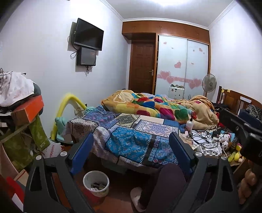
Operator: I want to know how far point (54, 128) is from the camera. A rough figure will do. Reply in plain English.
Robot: The distance between the camera and point (54, 128) comes out to 973 mm.
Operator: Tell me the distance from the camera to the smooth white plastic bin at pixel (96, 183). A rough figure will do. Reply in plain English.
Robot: The range from the camera to the smooth white plastic bin at pixel (96, 183) is 610 mm.
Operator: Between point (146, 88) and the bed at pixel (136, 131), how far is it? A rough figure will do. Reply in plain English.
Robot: A string stretched from the bed at pixel (136, 131) to point (146, 88) would measure 2692 mm.
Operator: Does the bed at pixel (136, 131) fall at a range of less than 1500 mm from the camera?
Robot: Yep
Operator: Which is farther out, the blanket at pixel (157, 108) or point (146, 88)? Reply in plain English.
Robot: In terms of distance to the camera, between the blanket at pixel (157, 108) and point (146, 88) the larger belongs to point (146, 88).
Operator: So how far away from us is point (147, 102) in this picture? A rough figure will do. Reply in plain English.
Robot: Point (147, 102) sits 1098 mm from the camera.
